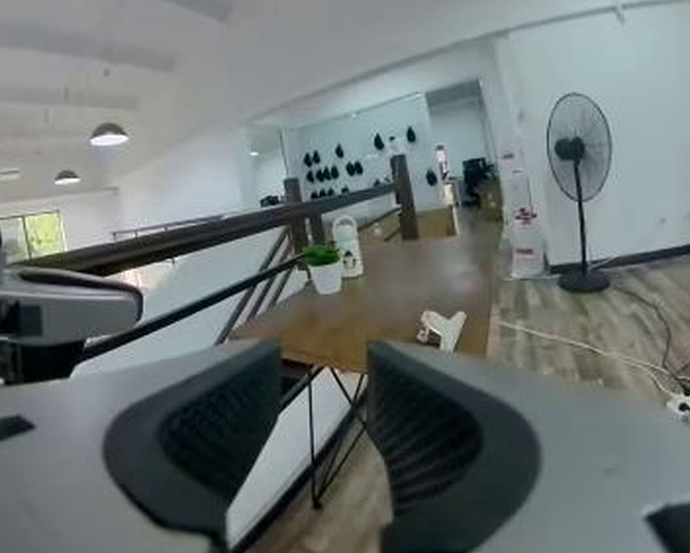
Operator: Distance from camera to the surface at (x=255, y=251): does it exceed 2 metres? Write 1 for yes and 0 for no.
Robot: 1
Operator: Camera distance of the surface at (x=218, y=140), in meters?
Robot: Close to 3.83 metres.
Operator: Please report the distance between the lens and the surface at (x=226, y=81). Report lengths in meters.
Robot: 3.23 metres, roughly.
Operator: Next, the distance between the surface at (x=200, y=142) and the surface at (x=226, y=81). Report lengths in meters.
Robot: Looks like 1.17 metres.
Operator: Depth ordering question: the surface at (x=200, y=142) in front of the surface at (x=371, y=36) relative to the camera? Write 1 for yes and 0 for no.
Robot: 0
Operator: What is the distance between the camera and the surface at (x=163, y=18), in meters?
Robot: Around 2.30 metres.
